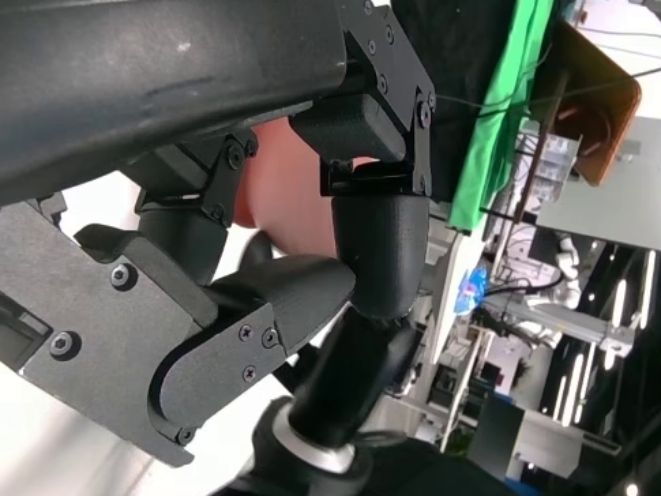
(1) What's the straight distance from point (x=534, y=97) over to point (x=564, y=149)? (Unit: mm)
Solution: approximately 222 millimetres
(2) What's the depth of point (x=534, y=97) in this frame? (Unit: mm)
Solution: approximately 1148 millimetres
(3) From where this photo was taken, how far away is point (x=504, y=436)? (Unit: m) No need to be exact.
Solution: approximately 3.46 metres
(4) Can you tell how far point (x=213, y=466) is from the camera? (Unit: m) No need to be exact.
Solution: approximately 0.54 metres
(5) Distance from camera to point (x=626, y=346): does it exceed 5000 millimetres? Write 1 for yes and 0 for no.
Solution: 0
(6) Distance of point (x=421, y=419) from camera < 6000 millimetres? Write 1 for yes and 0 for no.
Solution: 1
